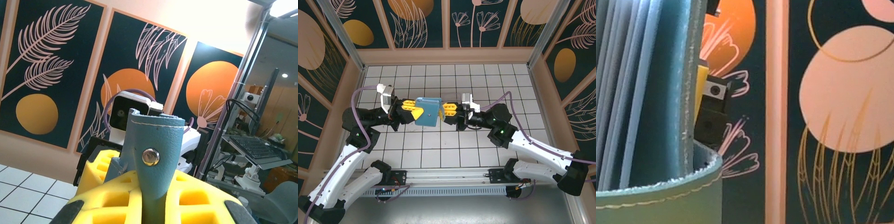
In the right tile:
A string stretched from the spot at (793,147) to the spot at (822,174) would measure 8.6 cm.
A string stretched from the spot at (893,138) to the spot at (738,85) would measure 34.7 cm.
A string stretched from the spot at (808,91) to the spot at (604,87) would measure 66.3 cm.
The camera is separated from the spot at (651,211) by 6.7 cm.
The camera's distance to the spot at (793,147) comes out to 73.3 cm.
